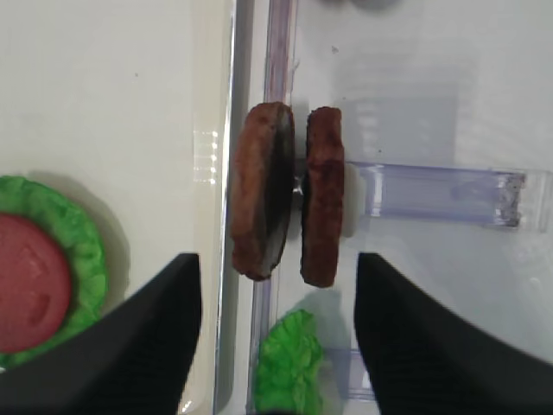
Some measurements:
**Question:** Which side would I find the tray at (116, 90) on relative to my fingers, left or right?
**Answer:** left

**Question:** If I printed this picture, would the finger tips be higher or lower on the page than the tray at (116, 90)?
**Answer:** lower

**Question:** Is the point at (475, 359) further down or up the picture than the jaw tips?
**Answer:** down

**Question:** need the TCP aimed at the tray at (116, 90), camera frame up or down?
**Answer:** up

